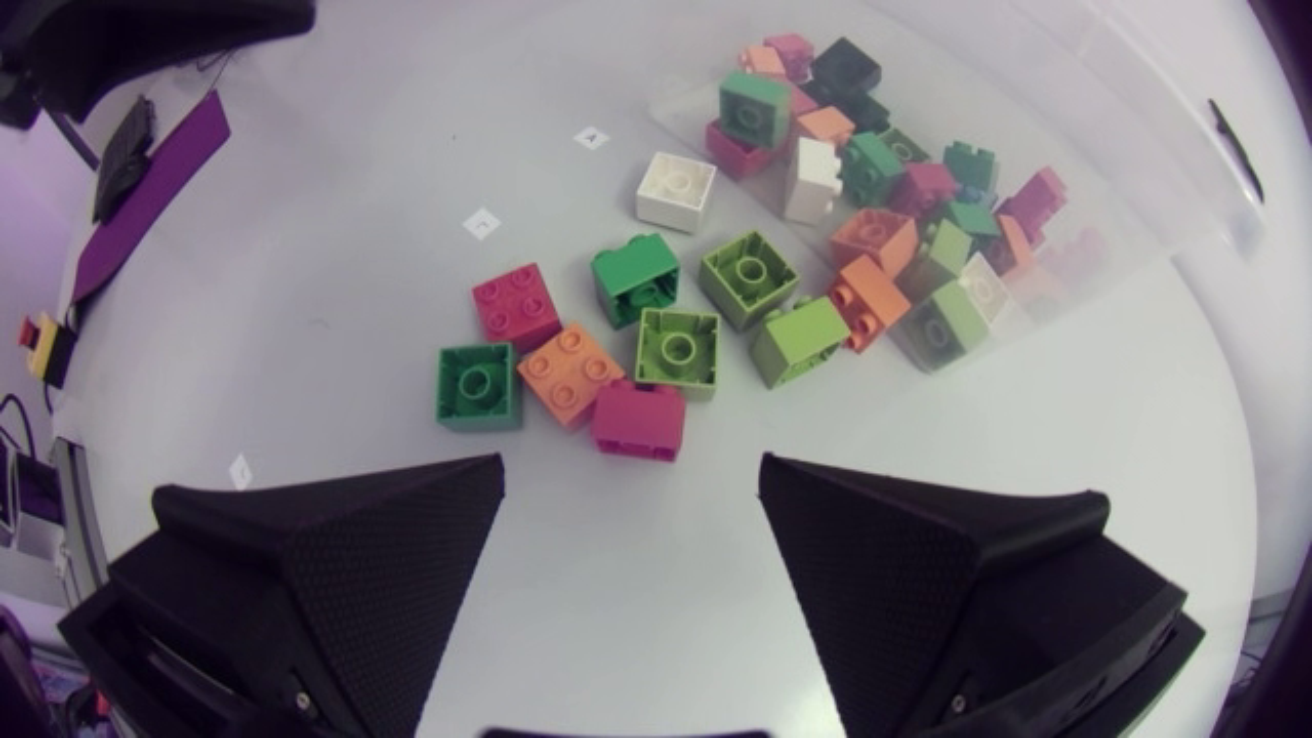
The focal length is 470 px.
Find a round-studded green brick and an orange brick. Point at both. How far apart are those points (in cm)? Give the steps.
Round-studded green brick: pixel (472, 384), depth ~ 18.4 cm
Orange brick: pixel (570, 374), depth ~ 18.0 cm
Gap in the image plane ~ 4.3 cm
Depth gap = 18.4 - 18.0 = 0.4 cm
Distance = sqrt(gap in the image plane**2 + depth gap**2) = sqrt(4.3**2 + 0.4**2) = 4.3 cm
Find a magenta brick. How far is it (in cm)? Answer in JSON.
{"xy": [638, 419], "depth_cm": 16.0}
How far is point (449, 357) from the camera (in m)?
0.185
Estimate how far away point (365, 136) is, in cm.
27.7
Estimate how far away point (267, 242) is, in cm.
24.2
